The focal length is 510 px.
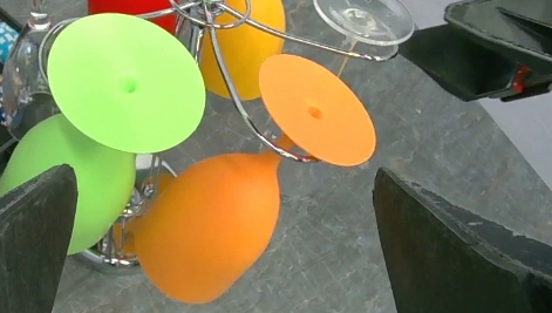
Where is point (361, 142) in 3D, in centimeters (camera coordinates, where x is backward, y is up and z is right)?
(-27.5, 0.8, 4.5)

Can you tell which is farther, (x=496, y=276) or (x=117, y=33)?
(x=117, y=33)

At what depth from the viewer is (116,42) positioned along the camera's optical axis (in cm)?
23.3

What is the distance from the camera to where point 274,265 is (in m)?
0.594

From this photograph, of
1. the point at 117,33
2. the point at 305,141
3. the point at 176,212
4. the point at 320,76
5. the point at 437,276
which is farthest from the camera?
the point at 176,212

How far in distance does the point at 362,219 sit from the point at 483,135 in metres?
0.323

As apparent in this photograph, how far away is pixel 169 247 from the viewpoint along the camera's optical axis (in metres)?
0.326

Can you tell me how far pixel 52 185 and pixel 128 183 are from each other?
186 mm

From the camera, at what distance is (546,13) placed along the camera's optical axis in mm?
340

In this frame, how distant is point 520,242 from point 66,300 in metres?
0.478

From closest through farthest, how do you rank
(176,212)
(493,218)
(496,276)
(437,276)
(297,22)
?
(496,276)
(437,276)
(176,212)
(493,218)
(297,22)

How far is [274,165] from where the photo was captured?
1.030 ft

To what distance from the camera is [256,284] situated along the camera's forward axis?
1.884 feet

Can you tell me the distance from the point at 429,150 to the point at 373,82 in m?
0.138

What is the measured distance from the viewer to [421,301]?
117 mm

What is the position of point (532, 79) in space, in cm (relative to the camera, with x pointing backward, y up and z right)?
(-36.0, 5.4, 17.6)

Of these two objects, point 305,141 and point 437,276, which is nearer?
point 437,276

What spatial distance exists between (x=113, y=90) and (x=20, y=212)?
0.127 meters

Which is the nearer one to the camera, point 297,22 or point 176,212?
point 176,212

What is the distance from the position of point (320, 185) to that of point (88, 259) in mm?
311

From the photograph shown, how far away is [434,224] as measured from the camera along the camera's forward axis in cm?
10.8

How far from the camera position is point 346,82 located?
0.803 metres

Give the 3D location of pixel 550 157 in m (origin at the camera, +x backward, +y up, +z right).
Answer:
(-0.891, 0.001, 0.458)
